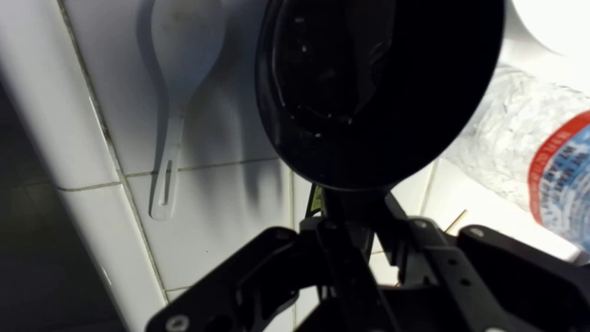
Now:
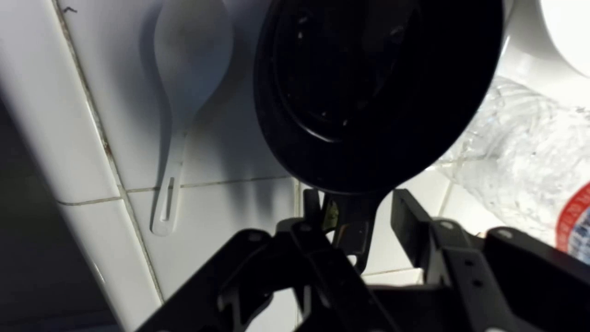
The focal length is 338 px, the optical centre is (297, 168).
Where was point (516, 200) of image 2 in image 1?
[493, 162]
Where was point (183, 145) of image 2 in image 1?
[180, 127]
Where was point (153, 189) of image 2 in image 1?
[151, 173]
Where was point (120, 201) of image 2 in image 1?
[120, 186]
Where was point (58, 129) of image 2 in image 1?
[58, 114]
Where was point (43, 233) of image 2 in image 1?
[32, 244]
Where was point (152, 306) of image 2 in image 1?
[154, 294]
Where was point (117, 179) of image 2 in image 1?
[116, 164]
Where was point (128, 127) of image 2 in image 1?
[126, 111]
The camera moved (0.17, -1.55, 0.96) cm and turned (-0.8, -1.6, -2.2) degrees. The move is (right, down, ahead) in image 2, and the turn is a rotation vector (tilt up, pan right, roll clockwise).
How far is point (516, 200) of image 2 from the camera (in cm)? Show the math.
Same point in image 1: (493, 162)
Lens distortion: small
With the camera's turn undone = (493, 162) rotated by (0.8, 1.6, 2.2) degrees = (506, 165)
Parallax in y = 165 - 200 = -35 px
Pixels from centre = 165 - 168 = -3 px
Depth = (focal length × move down - pixels from centre × move ahead) / parallax = (338 × (-1.55) - (-3) × 0.96) / (-35) = (-523.9 - (-2.88)) / (-35) = -521.02 / (-35) = 14.9 cm
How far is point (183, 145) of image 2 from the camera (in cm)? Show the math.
Same point in image 1: (180, 127)
Lens distortion: small
With the camera's turn undone = (180, 127) rotated by (0.8, 1.6, 2.2) degrees = (192, 118)
Parallax in y = 118 - 145 = -27 px
Pixels from centre = 118 - 168 = -50 px
Depth = (focal length × move down - pixels from centre × move ahead) / parallax = (338 × (-1.55) - (-50) × 0.96) / (-27) = (-523.9 - (-48)) / (-27) = -475.9 / (-27) = 17.6 cm
